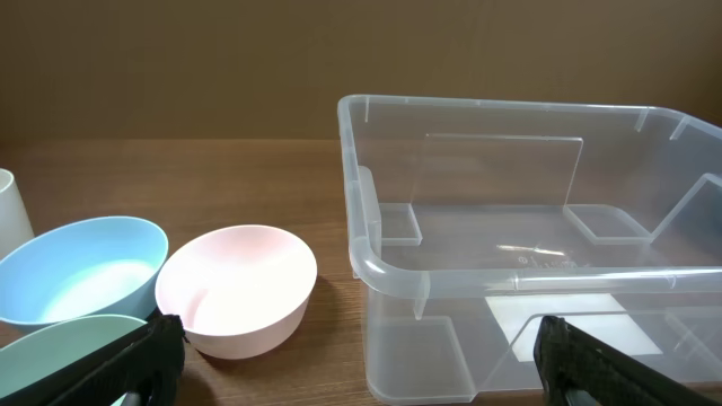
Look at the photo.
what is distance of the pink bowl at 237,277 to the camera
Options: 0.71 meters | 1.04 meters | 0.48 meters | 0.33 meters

0.33 meters

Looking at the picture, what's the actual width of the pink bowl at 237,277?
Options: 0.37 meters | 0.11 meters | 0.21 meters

0.11 meters

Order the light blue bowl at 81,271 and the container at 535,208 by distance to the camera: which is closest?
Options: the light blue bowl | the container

the light blue bowl

